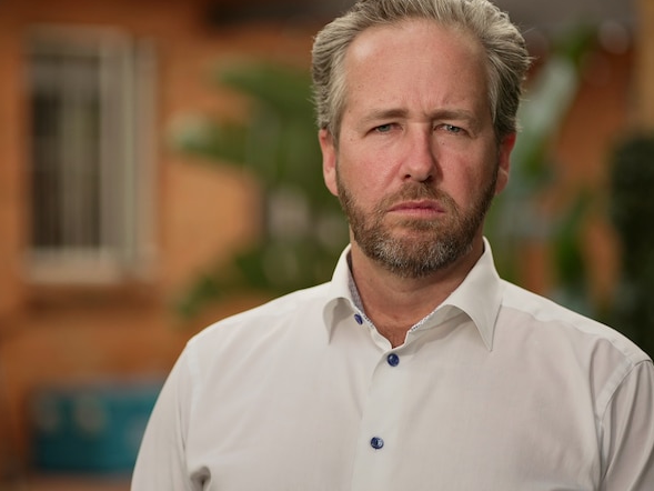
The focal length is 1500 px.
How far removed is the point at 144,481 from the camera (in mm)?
2337

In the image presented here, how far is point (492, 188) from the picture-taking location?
226cm

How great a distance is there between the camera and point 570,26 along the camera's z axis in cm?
899

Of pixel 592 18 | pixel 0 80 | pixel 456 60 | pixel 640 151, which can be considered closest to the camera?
pixel 456 60

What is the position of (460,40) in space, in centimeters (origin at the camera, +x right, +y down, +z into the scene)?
(20, -31, 224)

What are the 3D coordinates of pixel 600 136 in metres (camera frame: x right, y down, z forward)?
(2.70, -1.08, 14.74)

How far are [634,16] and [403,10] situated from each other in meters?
6.89

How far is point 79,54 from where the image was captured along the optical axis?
38.8 feet

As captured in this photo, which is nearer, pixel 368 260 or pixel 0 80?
pixel 368 260

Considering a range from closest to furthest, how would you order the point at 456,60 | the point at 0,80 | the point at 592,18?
the point at 456,60, the point at 592,18, the point at 0,80

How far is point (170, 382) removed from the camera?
238 centimetres

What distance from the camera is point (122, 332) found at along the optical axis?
12002 millimetres

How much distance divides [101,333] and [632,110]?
5.26m

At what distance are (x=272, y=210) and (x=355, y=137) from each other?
1111 centimetres

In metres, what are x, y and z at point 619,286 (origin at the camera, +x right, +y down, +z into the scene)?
(1.16, 0.16, 5.93)

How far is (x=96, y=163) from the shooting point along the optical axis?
12.0 metres

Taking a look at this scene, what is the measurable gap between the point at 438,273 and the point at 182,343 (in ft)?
34.8

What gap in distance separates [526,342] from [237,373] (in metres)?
0.45

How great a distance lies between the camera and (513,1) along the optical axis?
940 centimetres

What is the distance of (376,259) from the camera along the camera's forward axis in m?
2.24

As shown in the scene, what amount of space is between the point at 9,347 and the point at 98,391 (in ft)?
2.48

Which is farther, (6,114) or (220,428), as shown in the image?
(6,114)

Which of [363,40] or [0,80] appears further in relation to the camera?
[0,80]
